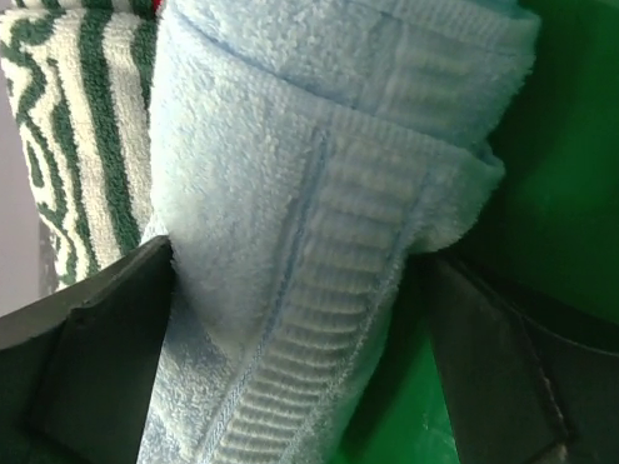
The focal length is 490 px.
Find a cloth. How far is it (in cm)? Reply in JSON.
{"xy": [344, 43], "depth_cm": 9.2}
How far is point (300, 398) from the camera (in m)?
0.13
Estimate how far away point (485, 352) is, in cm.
9.6
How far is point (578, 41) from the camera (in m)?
0.11
